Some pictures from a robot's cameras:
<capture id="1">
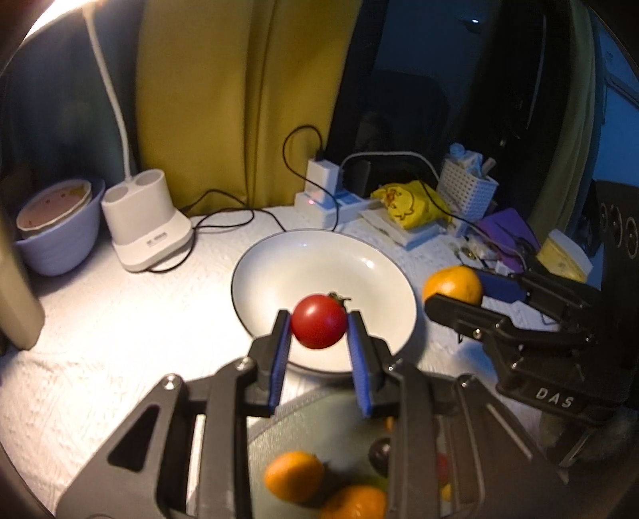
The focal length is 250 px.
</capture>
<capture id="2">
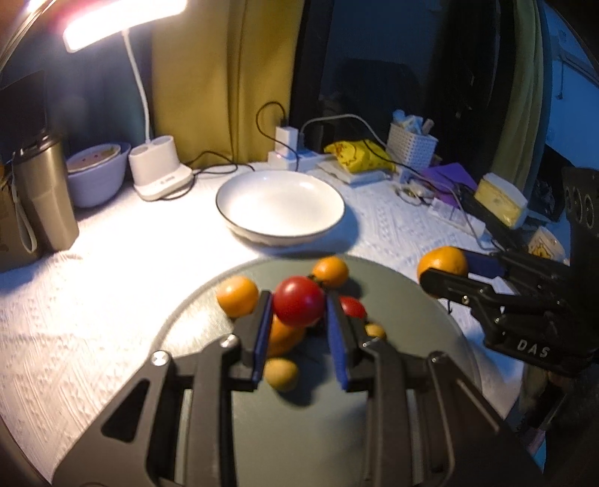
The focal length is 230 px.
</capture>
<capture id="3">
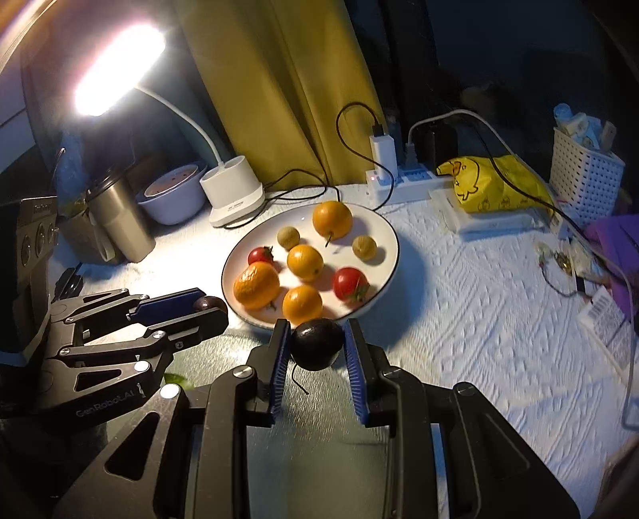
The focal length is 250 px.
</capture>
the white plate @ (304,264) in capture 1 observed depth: 275 mm
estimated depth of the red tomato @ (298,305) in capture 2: 108 mm
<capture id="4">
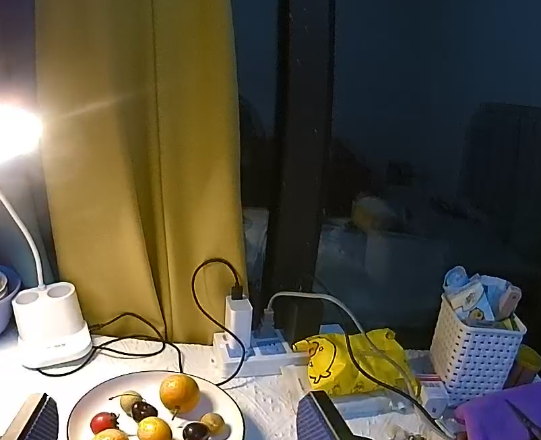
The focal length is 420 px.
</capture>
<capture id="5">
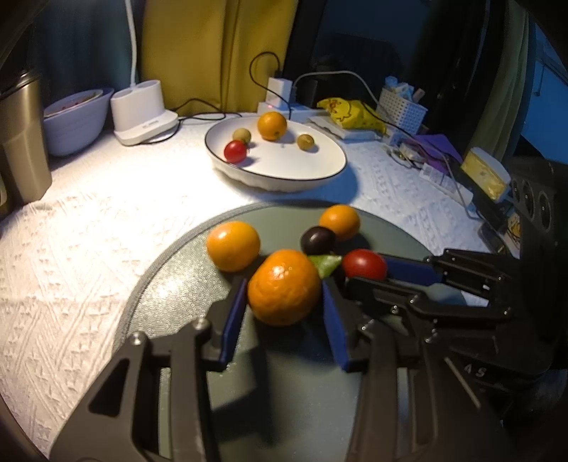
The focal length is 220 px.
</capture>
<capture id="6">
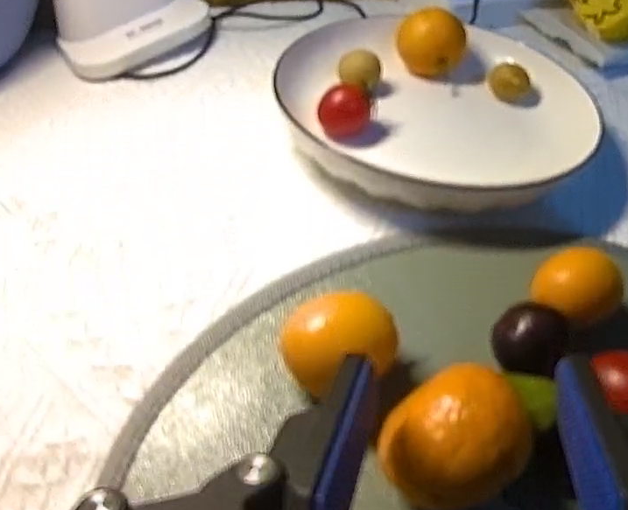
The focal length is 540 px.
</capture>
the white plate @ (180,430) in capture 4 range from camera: 383 mm
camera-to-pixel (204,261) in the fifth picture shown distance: 152 mm
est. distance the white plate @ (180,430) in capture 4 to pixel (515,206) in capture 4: 651 mm
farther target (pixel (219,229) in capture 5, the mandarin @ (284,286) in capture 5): Pixel (219,229) in capture 5
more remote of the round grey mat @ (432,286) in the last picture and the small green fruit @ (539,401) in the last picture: The round grey mat
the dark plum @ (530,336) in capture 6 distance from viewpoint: 163 mm
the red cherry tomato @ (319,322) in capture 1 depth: 107 mm
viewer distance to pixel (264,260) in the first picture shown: 253 mm
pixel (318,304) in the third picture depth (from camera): 187 mm
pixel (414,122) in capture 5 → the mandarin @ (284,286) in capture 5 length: 543 mm
